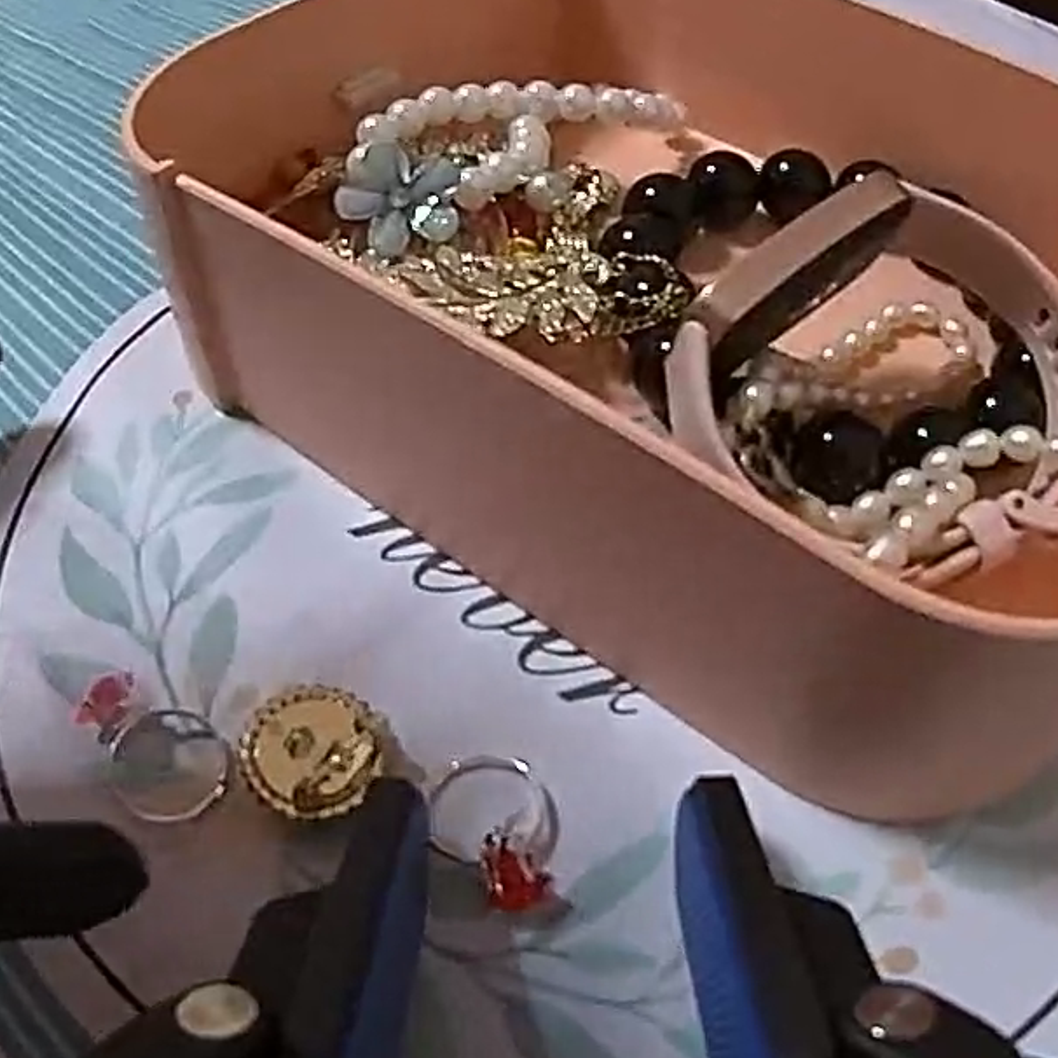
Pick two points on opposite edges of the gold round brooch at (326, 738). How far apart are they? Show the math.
Real size ≈ 1.9 cm
Endpoints: (261, 804), (363, 701)
Size in pixels = √((363 - 261)² + (804 - 701)²) = 145 px
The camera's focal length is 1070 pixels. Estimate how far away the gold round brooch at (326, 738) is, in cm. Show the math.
Depth = focal length · real size / size in pixels = 1070 · 1.9 / 145 = 14.0 cm
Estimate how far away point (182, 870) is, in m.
0.13
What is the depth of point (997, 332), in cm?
17.5
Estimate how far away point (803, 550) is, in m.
0.10
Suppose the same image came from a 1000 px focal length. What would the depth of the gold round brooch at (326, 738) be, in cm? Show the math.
Depth = focal length · real size / size in pixels = 1000 · 1.9 / 145 = 13.1 cm
